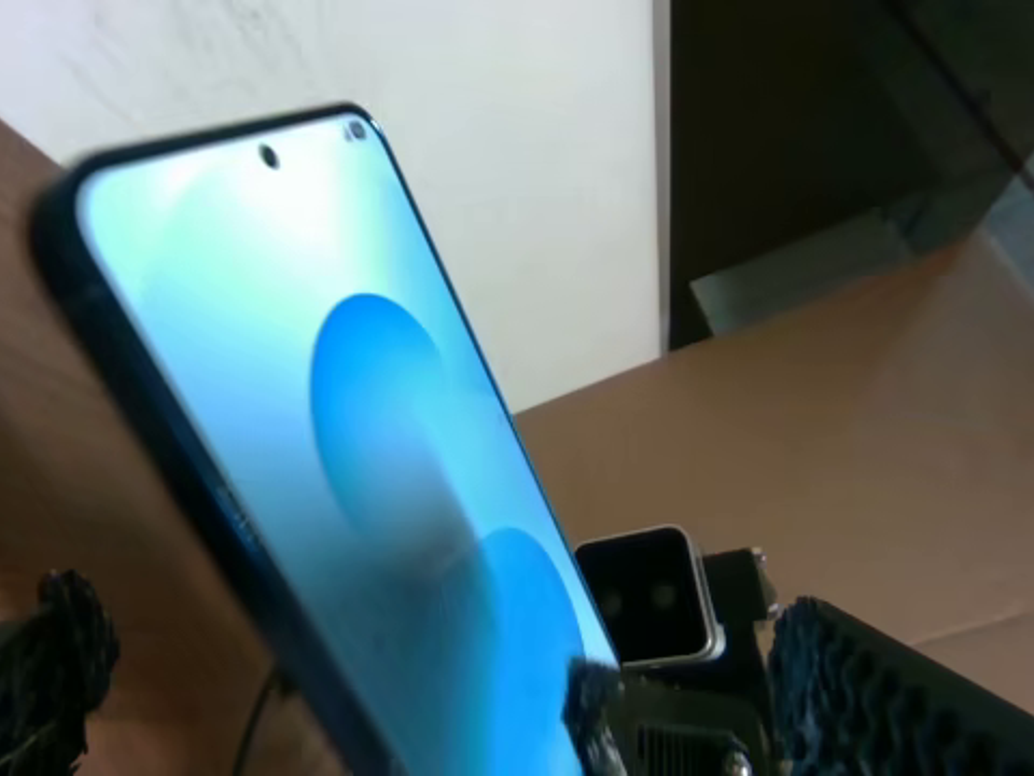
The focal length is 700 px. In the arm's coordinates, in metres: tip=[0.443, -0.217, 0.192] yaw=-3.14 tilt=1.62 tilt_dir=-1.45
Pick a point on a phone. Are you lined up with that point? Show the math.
Phone: at (240, 268)
Spot straight below the gripper: (382, 655)
Offset right in the image ≈ -0.054 m
Offset up in the image ≈ 0.010 m
Image right, in the arm's axes = (cos(yaw), sin(yaw)) = (cos(-3.14), sin(-3.14)) = (-1.000, -0.002)
Image up, in the arm's axes = (-sin(yaw), cos(yaw)) = (0.002, -1.000)
Move = offset right × image right + offset up × image up = -0.054 × (-1.000, -0.002) + 0.010 × (0.002, -1.000) = (0.054, -0.010) m
Target = tip + move = (0.443, -0.217) + (0.054, -0.010) = (0.497, -0.227) m
Length of the move = √(0.054² + (-0.010)²) = 0.055 m
Lined up (within 0.02 m)? 0.055 ≥ 0.02, so no
